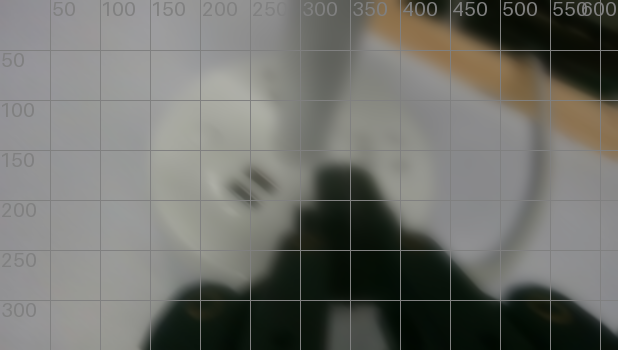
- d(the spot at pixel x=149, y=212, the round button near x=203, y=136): 0.04 metres.
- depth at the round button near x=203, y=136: 0.13 metres.
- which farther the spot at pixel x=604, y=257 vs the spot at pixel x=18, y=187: The spot at pixel x=604, y=257.
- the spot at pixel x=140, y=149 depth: 0.15 metres.
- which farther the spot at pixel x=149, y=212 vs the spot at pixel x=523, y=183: The spot at pixel x=523, y=183.
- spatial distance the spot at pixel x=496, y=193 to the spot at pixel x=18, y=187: 0.23 metres.
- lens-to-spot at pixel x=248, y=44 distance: 0.21 metres.
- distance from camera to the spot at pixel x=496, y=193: 0.17 metres.
